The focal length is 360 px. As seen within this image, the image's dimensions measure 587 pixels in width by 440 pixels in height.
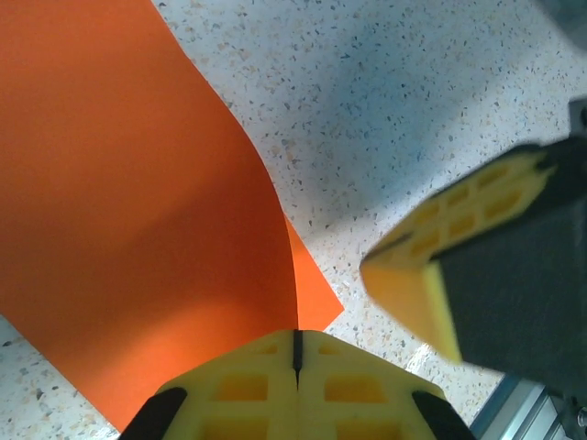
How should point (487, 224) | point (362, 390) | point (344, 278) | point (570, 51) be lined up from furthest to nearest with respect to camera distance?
point (570, 51), point (344, 278), point (487, 224), point (362, 390)

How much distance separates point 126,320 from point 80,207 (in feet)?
0.138

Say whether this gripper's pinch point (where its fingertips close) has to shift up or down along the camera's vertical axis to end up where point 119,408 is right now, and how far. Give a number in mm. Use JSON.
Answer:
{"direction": "down", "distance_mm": 33}

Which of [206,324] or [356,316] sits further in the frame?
[356,316]

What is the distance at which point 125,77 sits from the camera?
0.411 ft

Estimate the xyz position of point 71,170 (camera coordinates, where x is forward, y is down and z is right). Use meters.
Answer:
(0.118, -0.017, -0.074)

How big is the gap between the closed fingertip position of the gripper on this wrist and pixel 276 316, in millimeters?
63

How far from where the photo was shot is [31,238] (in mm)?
113

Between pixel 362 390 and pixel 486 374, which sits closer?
pixel 362 390

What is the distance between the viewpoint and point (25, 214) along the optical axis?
0.367 ft

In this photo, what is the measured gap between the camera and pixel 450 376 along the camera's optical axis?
8.15 inches

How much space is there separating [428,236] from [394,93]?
0.104 m

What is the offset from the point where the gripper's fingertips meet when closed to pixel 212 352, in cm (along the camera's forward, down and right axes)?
(4.7, 1.8, -3.3)

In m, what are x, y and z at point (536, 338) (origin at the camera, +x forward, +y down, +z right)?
(0.092, 0.031, 0.063)

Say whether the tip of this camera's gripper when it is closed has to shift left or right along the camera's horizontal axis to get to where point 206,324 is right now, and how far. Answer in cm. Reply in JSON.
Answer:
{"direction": "left", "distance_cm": 3.5}

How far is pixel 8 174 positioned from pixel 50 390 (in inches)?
2.81

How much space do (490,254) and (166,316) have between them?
0.109 m

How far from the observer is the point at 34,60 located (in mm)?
113

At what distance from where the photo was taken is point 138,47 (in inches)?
5.02

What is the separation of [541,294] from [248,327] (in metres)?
0.104

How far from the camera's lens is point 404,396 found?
61mm

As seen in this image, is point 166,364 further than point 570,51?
No

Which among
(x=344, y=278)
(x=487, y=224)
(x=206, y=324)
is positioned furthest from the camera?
(x=344, y=278)

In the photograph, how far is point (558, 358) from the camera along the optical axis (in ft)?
0.301

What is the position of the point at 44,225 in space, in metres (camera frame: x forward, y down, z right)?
(0.114, 0.002, -0.081)

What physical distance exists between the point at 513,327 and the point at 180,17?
0.151 meters

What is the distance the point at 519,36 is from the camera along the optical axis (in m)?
0.236
